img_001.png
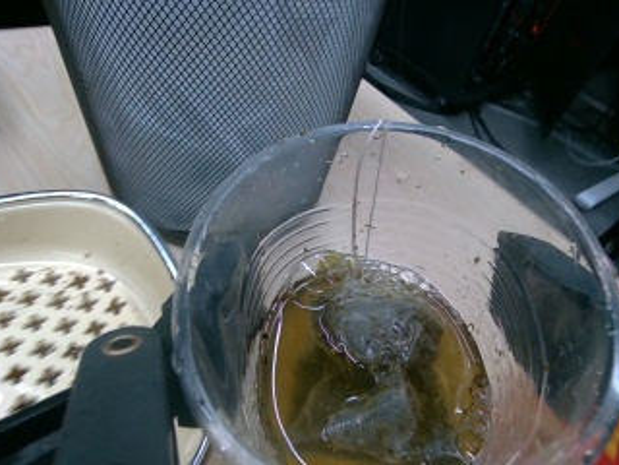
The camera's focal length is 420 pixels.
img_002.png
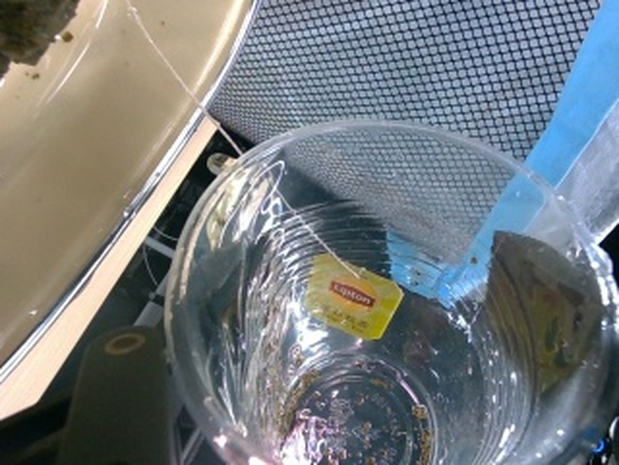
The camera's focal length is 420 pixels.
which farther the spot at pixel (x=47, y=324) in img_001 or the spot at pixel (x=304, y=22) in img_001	The spot at pixel (x=304, y=22) in img_001
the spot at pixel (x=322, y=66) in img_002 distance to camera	19 cm
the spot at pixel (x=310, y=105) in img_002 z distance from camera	21 cm
